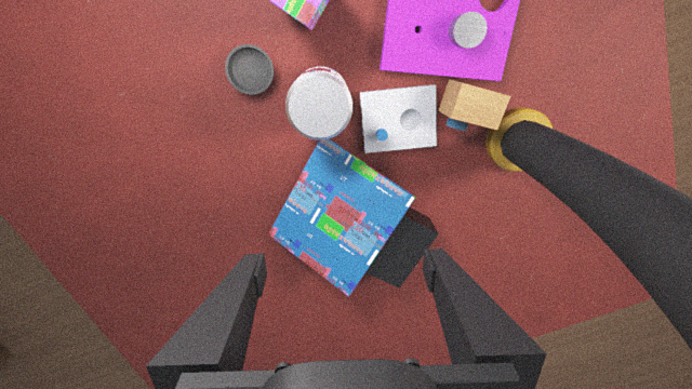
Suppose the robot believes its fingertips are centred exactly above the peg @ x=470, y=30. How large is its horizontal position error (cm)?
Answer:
19.7 centimetres
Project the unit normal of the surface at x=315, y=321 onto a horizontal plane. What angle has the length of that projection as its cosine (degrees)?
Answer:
90 deg
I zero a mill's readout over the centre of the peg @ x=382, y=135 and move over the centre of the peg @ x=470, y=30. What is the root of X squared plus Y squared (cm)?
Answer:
16.6 centimetres
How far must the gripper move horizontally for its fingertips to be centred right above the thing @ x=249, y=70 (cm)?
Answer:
12.2 centimetres
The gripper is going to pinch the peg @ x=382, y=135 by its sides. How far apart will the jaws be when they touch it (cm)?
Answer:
1.6 centimetres
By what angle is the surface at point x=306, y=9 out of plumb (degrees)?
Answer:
90 deg
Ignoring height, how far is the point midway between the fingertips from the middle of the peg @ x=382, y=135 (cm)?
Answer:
7.2 centimetres
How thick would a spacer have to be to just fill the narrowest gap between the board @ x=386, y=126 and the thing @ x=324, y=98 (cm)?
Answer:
1.6 centimetres
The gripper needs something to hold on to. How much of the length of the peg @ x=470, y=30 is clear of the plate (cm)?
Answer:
2.2 centimetres
